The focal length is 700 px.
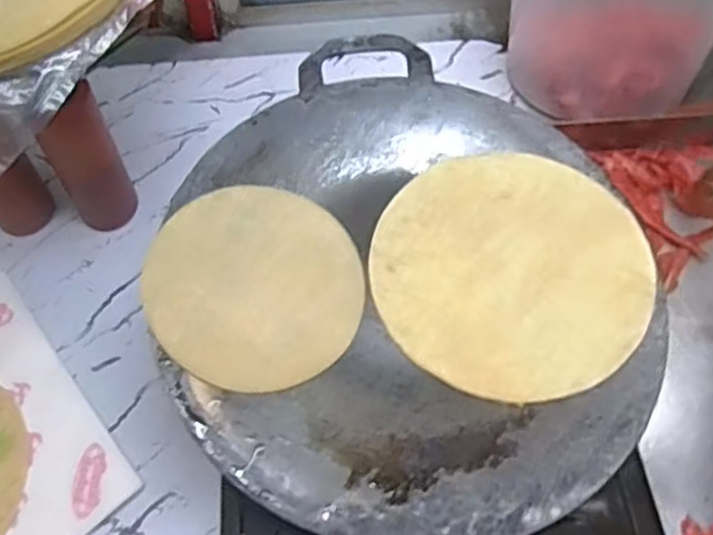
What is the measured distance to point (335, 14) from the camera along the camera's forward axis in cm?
80.4

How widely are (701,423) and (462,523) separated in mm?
234

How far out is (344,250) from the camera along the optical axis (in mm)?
523

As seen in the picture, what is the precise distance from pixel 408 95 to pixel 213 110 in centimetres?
27.7

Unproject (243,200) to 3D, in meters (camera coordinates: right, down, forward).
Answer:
(-0.087, -0.051, 0.530)

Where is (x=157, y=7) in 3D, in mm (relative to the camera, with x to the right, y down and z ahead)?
(-141, -184, 468)

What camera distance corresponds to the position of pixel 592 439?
45.9 centimetres

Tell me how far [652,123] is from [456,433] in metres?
0.377

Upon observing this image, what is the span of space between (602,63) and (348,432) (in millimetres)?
438

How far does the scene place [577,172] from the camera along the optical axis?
0.537m

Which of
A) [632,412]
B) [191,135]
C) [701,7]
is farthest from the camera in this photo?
[191,135]

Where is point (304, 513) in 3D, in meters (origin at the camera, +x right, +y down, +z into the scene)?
(-0.033, 0.142, 0.433)

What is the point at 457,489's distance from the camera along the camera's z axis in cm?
44.6

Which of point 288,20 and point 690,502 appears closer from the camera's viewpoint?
point 690,502

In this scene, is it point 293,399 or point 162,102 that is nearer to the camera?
point 293,399

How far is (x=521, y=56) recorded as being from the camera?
0.719m

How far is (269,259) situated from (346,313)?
0.068 meters

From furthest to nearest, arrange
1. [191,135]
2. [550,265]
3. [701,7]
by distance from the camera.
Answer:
1. [191,135]
2. [701,7]
3. [550,265]

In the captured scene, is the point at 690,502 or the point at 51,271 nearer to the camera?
the point at 690,502

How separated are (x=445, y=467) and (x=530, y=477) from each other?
0.048 m

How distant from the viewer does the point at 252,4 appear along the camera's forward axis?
0.799 meters

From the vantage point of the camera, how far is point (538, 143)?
0.550 meters

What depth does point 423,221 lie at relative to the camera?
53.4 cm
